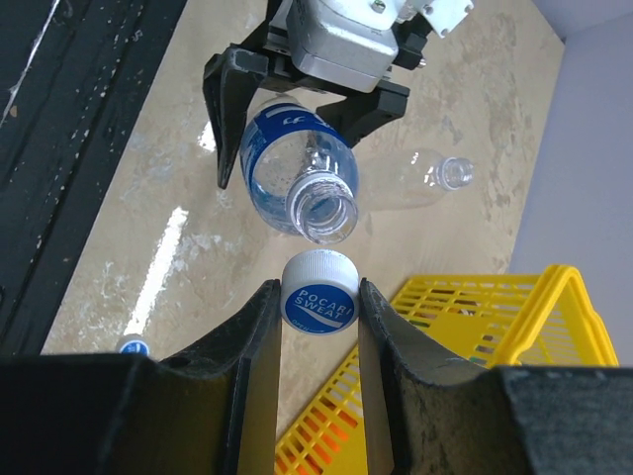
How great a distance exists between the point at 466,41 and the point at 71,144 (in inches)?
24.65

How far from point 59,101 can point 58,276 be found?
0.17m

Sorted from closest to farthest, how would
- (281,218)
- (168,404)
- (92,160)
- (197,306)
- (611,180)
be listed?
(168,404) < (281,218) < (92,160) < (197,306) < (611,180)

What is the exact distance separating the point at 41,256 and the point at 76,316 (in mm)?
66

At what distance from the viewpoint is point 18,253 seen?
0.35m

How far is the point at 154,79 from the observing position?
405 mm

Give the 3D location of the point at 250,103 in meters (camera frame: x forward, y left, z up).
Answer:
(0.228, 0.043, 0.082)

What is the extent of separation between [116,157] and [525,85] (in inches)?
29.80

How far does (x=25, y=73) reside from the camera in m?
0.34

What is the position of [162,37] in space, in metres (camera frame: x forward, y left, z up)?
(0.409, 0.172, 0.219)

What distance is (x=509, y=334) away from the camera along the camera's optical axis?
0.39 metres

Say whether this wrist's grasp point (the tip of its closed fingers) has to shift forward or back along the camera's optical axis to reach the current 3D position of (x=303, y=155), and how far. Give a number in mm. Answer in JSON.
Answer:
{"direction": "forward", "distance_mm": 43}

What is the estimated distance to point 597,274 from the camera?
0.66 metres

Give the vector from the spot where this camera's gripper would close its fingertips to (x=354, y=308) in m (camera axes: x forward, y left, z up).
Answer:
(-0.014, -0.012, -0.005)

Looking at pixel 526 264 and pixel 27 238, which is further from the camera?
pixel 526 264

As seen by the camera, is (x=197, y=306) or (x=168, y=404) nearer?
(x=168, y=404)

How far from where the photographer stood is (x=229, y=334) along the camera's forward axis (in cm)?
9.3

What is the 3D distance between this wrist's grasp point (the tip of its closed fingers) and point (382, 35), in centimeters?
11.1

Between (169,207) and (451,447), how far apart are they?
1.424 feet

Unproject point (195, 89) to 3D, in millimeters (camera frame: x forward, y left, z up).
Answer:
(429, 143, 171)

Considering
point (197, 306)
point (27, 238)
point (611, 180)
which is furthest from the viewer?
point (611, 180)

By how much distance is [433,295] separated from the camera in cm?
53.9

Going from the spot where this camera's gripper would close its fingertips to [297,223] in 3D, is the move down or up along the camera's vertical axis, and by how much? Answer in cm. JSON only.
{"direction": "up", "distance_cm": 2.7}

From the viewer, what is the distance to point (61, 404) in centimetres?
3.3

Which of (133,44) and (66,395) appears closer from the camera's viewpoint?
(66,395)

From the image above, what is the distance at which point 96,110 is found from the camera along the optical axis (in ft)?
1.24

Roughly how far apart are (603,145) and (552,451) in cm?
87.7
